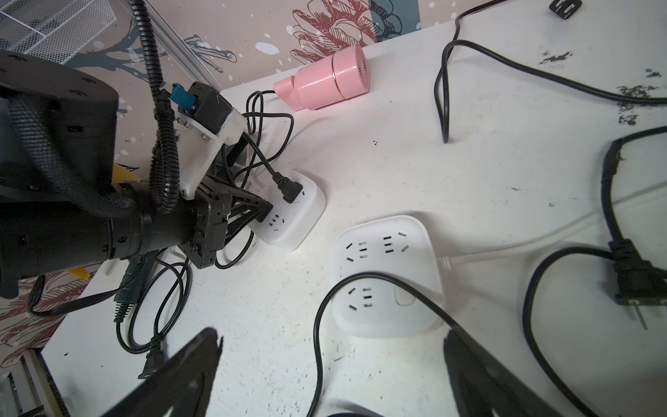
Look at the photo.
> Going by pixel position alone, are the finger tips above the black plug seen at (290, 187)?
No.
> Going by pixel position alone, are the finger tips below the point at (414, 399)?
No.
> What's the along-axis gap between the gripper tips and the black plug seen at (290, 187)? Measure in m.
Around 0.22 m forward.
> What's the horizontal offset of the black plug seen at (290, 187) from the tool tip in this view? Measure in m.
From here, 0.06 m to the left.
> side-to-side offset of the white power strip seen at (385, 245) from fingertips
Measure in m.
Maybe 0.05 m to the right.
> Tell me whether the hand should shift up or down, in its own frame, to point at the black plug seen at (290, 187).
You'd move down.
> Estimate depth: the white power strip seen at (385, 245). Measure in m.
Depth: 0.22 m.
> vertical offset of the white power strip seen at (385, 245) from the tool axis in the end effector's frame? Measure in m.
Move the gripper 0.04 m down.
